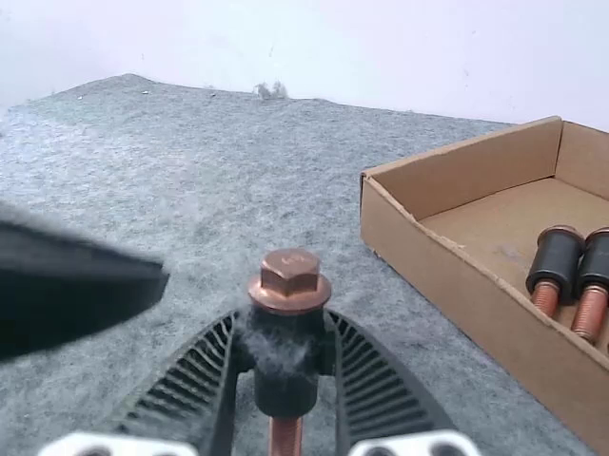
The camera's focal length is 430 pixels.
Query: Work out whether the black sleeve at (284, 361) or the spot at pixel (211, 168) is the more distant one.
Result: The spot at pixel (211, 168).
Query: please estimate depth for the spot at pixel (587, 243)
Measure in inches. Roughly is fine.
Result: 8 inches.
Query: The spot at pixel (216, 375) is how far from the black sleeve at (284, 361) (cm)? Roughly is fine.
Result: 2 centimeters.
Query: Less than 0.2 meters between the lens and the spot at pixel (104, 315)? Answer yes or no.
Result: Yes.
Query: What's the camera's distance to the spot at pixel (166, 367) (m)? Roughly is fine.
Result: 0.09 meters.
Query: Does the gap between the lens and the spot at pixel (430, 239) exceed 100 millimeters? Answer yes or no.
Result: Yes.
